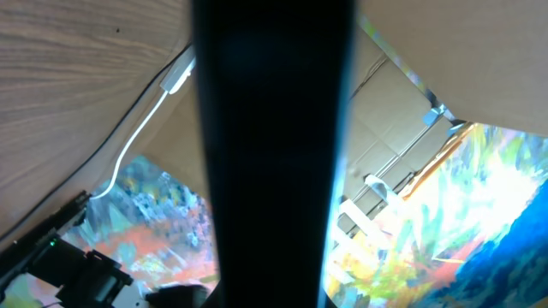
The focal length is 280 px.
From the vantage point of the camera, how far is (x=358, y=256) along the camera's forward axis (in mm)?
1237

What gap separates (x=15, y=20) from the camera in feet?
0.50

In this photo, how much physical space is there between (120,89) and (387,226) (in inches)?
44.83

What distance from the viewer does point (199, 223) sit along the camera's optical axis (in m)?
1.12

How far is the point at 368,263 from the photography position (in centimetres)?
125.3

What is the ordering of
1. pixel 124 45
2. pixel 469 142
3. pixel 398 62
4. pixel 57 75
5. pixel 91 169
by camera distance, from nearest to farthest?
pixel 57 75 → pixel 124 45 → pixel 91 169 → pixel 398 62 → pixel 469 142

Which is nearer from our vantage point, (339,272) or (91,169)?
(91,169)

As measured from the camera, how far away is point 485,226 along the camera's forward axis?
120.9 centimetres

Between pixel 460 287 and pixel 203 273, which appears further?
pixel 460 287

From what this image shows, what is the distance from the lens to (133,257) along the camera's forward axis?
3.799 feet

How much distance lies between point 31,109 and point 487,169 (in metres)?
1.38

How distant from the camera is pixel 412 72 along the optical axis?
930 millimetres

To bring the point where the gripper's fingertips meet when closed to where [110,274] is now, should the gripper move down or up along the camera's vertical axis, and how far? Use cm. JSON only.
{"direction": "down", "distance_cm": 16.2}

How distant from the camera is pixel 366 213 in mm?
1154

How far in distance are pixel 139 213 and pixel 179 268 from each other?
30.0 centimetres

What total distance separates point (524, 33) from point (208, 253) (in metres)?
1.17

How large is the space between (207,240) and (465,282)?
4.007 ft

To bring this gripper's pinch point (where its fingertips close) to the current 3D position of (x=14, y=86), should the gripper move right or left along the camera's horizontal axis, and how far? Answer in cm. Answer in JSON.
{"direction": "left", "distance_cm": 17.6}

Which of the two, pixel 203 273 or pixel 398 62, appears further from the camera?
pixel 203 273

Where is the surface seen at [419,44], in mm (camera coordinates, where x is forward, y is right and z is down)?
(739, 387, -294)

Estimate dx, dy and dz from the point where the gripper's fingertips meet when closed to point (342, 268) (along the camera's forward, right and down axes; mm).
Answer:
(1162, 306, 482)

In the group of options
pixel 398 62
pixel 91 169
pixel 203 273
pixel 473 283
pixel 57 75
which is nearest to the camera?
pixel 57 75

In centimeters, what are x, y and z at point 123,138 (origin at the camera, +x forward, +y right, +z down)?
(57.7, -31.5, -3.4)

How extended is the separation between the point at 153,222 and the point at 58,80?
99.6 cm

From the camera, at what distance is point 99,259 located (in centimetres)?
45.6

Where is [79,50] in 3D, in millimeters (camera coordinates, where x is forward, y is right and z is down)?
(222, -158, -84)

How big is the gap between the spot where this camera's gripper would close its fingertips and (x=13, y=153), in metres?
0.27
